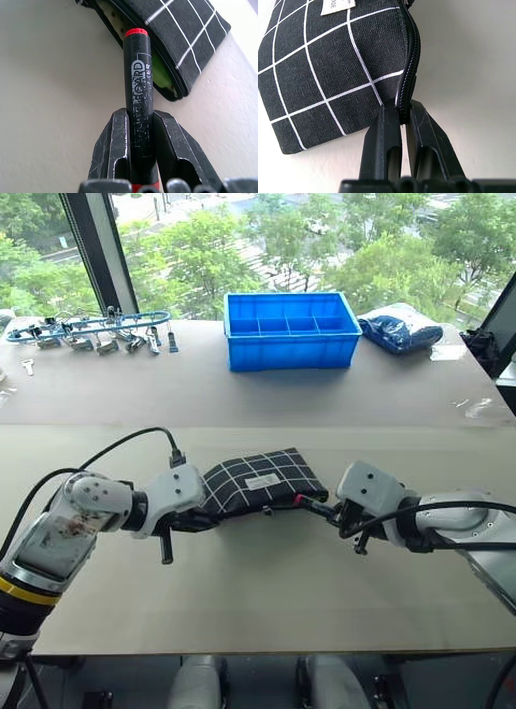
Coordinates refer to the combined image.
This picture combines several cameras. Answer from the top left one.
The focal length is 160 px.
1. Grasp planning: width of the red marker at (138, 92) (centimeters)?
It measures about 1.5 centimeters.
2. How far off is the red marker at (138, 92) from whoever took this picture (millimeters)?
89 millimeters or so.
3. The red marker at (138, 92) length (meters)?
Looks like 0.088 meters.
